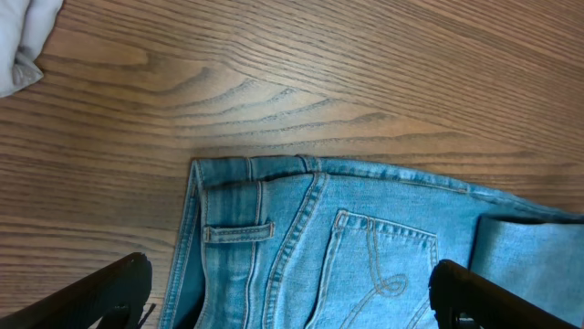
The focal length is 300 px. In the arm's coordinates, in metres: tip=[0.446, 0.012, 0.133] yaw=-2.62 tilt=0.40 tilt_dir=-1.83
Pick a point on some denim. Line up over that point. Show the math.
Denim: at (317, 236)
Spot straight below the gripper: (244, 187)
Error right in the picture ≈ 0.056 m
Error up in the picture ≈ -0.044 m
Picture right, in the arm's axes = (cos(yaw), sin(yaw)) = (cos(-2.62), sin(-2.62)) = (-0.867, -0.498)
Picture up, in the arm's axes = (-sin(yaw), cos(yaw)) = (0.498, -0.867)
Move = error right × picture right + error up × picture up = 0.056 × (-0.867, -0.498) + (-0.044) × (0.498, -0.867) = (-0.070, 0.010) m
Goal = tip + move = (0.446, 0.012) + (-0.070, 0.010) = (0.376, 0.022) m
Distance to move = √((-0.070)² + 0.010²) = 0.071 m
Already lined up (within 0.02 m)? 0.071 ≥ 0.02, so no
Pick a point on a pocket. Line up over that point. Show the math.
Pocket: at (381, 255)
Spot straight below the gripper: (244, 187)
Error right in the picture ≈ 0.120 m
Error up in the picture ≈ -0.072 m
Picture right, in the arm's axes = (cos(yaw), sin(yaw)) = (cos(-2.62), sin(-2.62)) = (-0.867, -0.498)
Picture up, in the arm's axes = (-sin(yaw), cos(yaw)) = (0.498, -0.867)
Move = error right × picture right + error up × picture up = 0.120 × (-0.867, -0.498) + (-0.072) × (0.498, -0.867) = (-0.140, 0.003) m
Goal = tip + move = (0.446, 0.012) + (-0.140, 0.003) = (0.306, 0.015) m
Distance to move = √((-0.140)² + 0.003²) = 0.140 m
Already lined up (within 0.02 m)? 0.140 ≥ 0.02, so no
